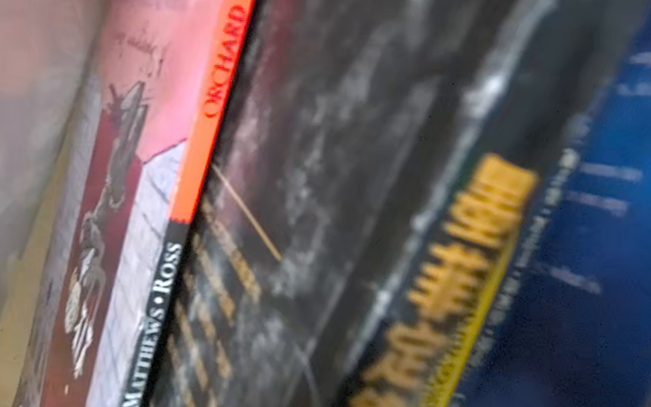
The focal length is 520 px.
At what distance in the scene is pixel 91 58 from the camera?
6.75 inches

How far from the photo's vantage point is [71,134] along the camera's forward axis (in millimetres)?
178

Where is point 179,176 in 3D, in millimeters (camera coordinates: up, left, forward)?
(5, 30, 101)

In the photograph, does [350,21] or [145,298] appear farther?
[145,298]

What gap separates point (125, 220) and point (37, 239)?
10.1 centimetres

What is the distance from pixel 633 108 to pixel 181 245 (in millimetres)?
89

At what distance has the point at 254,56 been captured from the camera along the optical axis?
0.327ft

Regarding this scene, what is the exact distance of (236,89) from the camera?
0.336 feet

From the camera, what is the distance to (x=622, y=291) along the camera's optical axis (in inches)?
4.04

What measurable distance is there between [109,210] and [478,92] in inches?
4.11

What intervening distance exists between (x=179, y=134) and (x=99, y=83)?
0.07 metres

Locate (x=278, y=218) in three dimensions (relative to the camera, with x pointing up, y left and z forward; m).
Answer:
(-0.002, 0.008, 0.083)

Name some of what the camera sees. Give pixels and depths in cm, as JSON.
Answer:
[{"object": "red book", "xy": [124, 228], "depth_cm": 12.0}, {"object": "black book", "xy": [403, 101], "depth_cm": 6.6}]

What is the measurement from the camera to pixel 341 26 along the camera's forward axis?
0.264ft

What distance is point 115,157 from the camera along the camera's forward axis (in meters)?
0.13

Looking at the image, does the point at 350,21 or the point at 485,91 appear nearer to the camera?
the point at 485,91

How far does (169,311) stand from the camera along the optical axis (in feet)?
0.34
